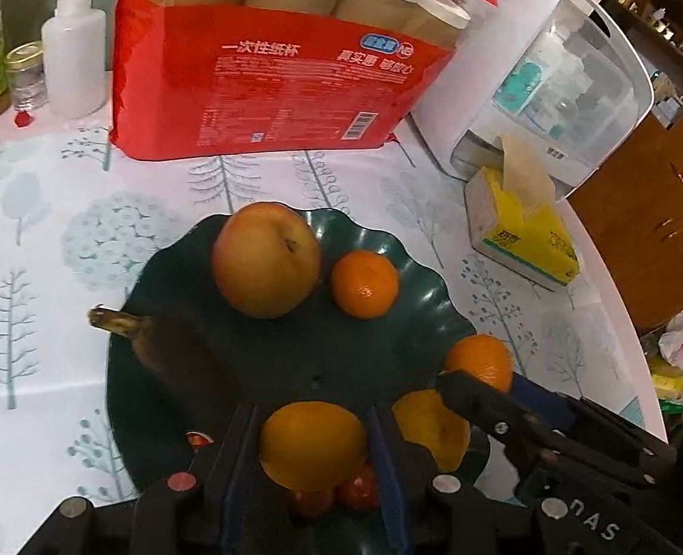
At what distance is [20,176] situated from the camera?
0.690ft

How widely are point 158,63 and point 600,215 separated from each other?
1.906m

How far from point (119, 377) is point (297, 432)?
4.38 inches

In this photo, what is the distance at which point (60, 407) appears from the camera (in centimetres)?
15.0

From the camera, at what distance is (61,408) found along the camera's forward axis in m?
0.150

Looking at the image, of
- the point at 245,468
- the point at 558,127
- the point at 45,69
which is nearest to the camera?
the point at 245,468

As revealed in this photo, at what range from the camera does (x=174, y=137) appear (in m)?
0.251

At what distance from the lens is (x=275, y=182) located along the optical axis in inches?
11.95

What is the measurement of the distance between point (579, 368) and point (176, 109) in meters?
0.459

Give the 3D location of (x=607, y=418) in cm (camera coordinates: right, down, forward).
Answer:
(14.2, 6.7, 14.6)

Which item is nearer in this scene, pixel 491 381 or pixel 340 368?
pixel 491 381

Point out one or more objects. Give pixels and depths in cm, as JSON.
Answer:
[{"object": "yellow lemon", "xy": [436, 432], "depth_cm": 17.5}, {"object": "yellow-orange fruit", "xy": [314, 444], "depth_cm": 9.8}, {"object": "dark green scalloped plate", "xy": [401, 334], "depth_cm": 25.8}, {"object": "dark banana", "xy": [179, 359], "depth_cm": 16.2}, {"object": "small tangerine", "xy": [364, 283], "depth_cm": 23.2}, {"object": "apple", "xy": [265, 266], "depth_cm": 18.4}]

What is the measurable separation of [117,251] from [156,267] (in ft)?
0.171

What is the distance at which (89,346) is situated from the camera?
0.575 ft

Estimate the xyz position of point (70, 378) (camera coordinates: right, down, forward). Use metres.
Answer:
(-0.152, 0.053, 0.161)

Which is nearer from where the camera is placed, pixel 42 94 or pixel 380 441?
pixel 380 441

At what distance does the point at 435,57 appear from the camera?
27.3 cm

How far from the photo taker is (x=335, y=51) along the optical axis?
0.772ft
